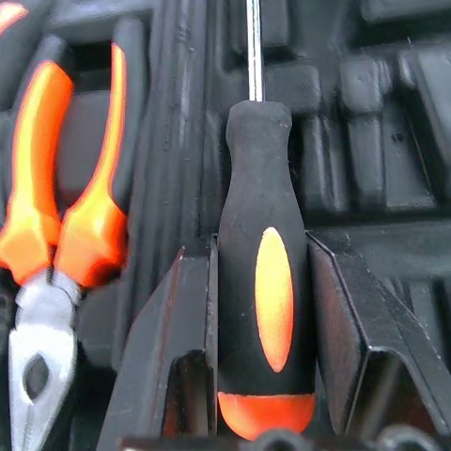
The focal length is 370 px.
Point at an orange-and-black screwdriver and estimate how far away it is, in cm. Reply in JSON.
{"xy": [263, 281], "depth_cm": 7.9}
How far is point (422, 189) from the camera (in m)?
0.105
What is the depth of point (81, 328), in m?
0.103
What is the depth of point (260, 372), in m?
0.075
